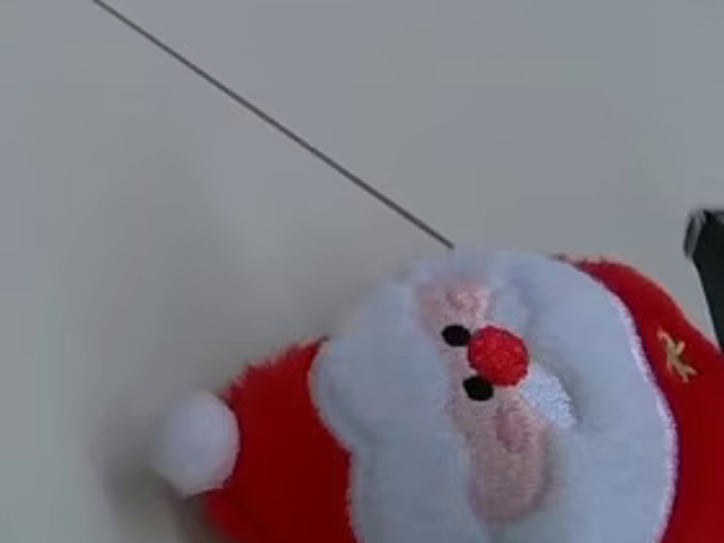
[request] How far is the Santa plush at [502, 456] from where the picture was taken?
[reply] 15.6cm
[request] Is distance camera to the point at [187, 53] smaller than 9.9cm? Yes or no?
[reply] No
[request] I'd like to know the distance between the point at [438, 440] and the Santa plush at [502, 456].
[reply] 1.0cm
